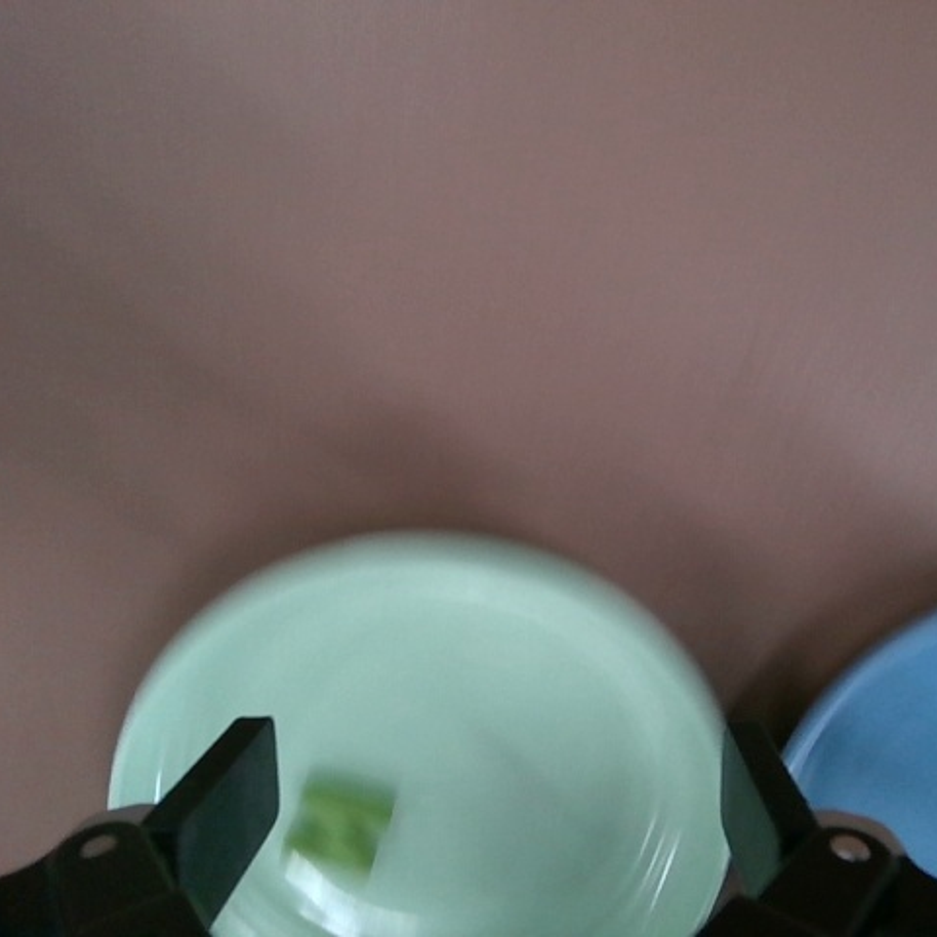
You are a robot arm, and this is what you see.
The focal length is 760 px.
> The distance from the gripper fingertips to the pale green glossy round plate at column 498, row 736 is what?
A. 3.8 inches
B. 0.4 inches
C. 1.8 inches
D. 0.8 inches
A. 3.8 inches
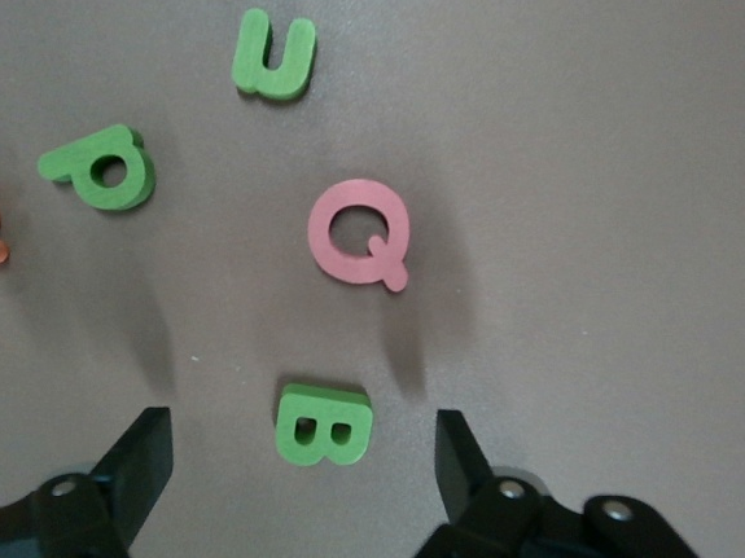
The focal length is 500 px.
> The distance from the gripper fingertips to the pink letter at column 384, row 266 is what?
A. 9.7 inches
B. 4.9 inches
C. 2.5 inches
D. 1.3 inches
C. 2.5 inches
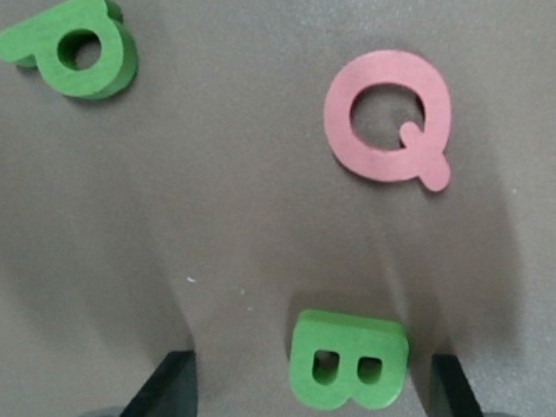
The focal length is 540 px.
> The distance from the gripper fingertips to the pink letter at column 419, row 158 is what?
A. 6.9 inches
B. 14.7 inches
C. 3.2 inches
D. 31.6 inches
C. 3.2 inches
